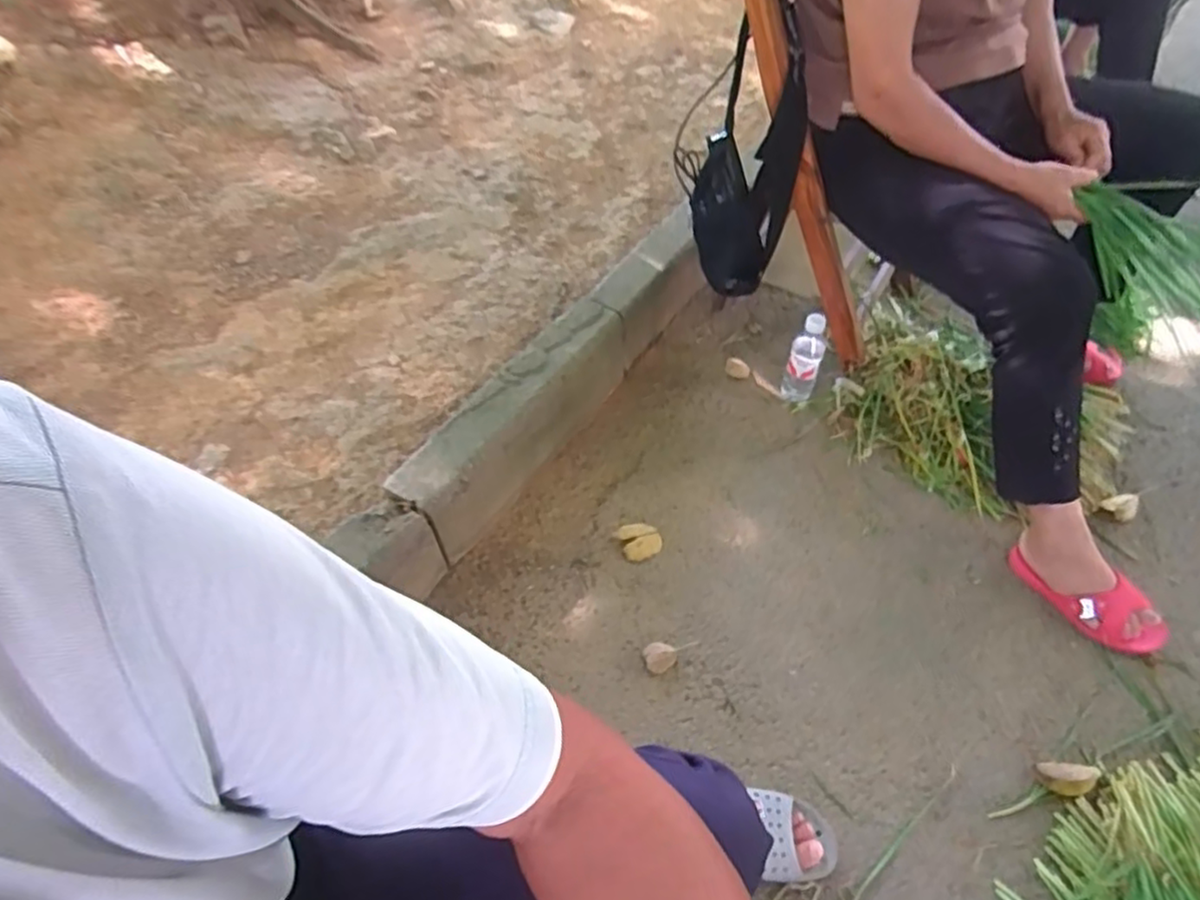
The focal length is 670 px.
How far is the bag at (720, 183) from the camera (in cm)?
110.3
